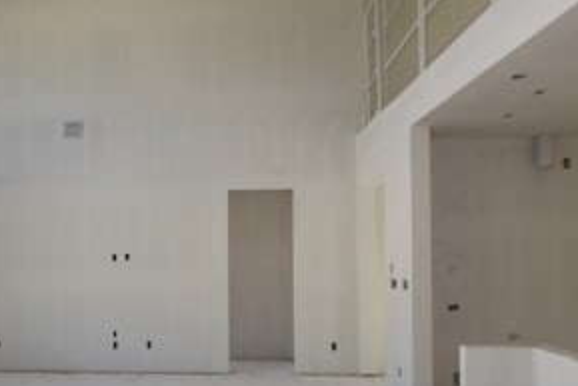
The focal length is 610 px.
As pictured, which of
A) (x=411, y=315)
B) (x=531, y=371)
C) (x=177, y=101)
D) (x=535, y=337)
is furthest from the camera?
(x=177, y=101)

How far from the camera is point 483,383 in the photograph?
4.66 metres

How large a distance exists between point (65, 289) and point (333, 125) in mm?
4218

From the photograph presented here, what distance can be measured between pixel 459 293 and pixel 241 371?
300 centimetres

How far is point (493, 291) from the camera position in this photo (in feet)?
22.8

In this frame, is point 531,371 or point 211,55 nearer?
point 531,371

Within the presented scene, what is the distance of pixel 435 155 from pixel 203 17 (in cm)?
364

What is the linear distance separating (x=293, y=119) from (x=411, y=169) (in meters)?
2.71

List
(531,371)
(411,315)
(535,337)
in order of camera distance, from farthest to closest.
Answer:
1. (535,337)
2. (411,315)
3. (531,371)

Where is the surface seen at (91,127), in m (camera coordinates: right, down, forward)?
(-2.74, -0.91, 8.13)

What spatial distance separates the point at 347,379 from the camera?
7722mm

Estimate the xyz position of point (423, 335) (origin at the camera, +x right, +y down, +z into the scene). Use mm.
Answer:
(1189, 1322, 5804)

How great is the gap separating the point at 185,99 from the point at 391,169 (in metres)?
3.09

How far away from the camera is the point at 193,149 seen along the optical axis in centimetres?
819

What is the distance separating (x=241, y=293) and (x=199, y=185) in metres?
1.97

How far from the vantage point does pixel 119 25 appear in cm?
834

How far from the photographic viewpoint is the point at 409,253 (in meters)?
5.91

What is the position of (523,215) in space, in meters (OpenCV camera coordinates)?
(2.40, 0.27, 7.01)

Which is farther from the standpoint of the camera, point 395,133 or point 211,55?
point 211,55

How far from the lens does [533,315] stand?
694cm

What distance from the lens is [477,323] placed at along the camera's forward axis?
692cm

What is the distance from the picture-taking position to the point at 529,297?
6946 mm

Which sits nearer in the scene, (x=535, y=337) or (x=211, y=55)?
(x=535, y=337)
